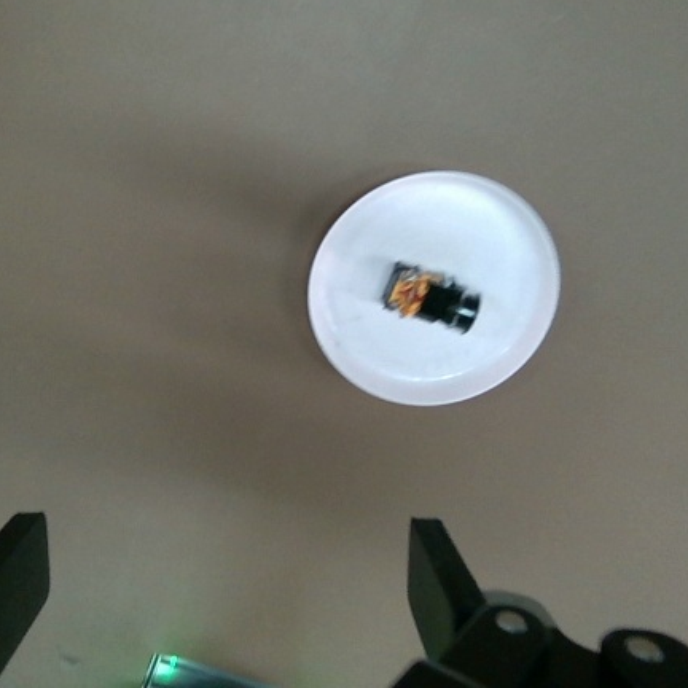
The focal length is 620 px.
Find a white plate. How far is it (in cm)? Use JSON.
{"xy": [459, 225], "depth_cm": 45.3}
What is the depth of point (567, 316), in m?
0.476
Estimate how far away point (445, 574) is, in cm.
12.0
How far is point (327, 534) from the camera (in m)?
0.558
